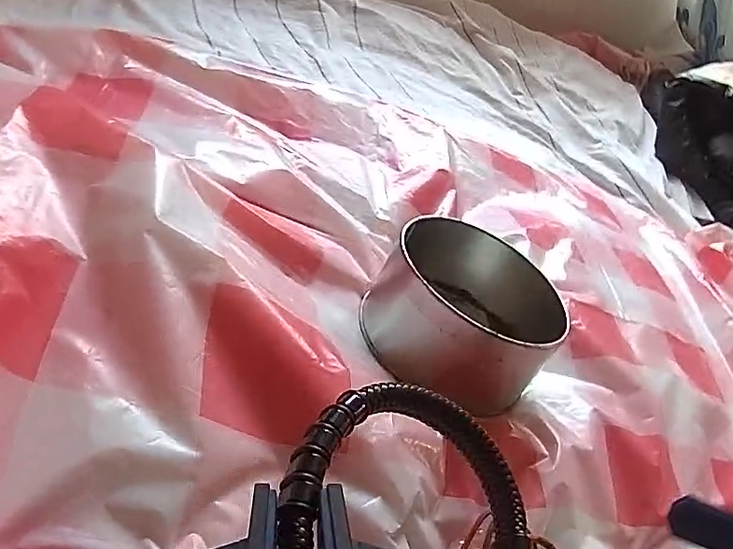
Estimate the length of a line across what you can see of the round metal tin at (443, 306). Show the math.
Real size ≈ 8.8 cm
Edges: (381, 271), (544, 364)
Size in the image = √((544 - 381)² + (364 - 271)²) = 188 px
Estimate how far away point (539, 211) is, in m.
0.428
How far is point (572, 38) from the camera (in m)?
0.983
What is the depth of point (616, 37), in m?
1.078
